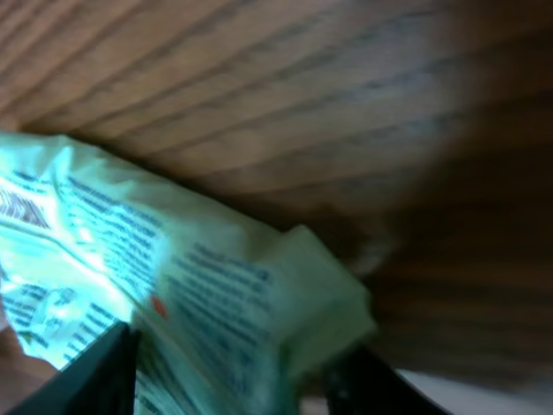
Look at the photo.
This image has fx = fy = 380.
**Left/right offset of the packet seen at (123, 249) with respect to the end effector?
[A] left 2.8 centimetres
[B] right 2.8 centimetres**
A

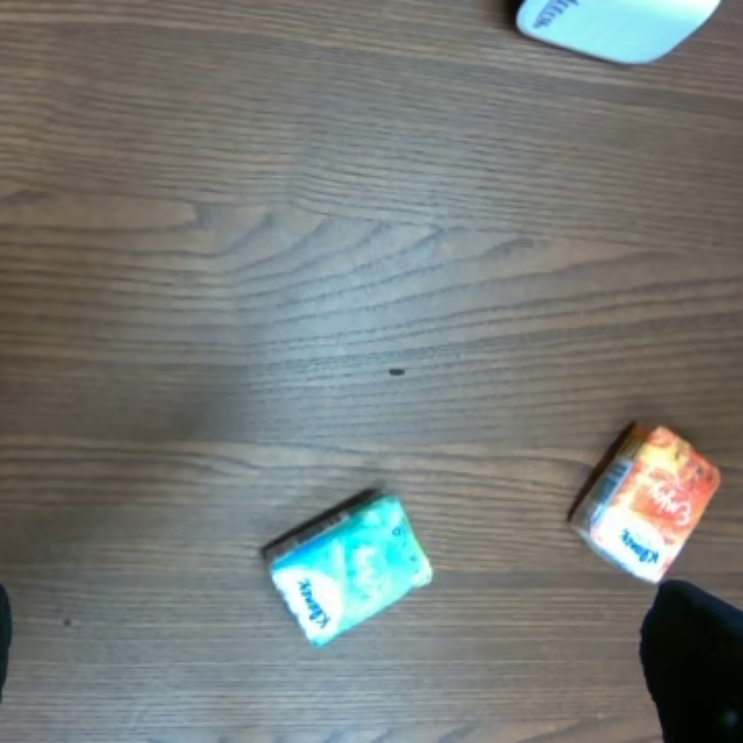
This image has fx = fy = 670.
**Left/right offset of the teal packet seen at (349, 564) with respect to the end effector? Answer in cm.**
right 1.5 centimetres

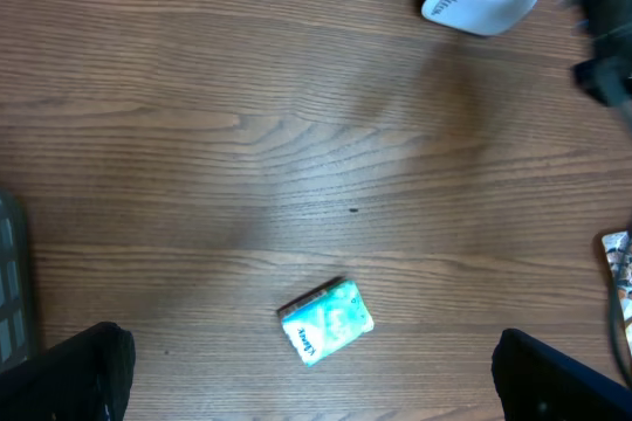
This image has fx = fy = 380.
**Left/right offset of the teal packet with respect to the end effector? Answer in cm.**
right 1.5 centimetres

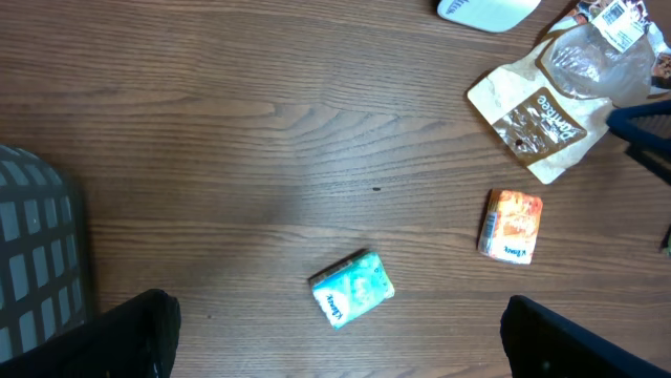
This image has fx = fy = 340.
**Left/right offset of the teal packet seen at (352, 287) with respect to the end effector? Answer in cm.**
right 1.5 centimetres

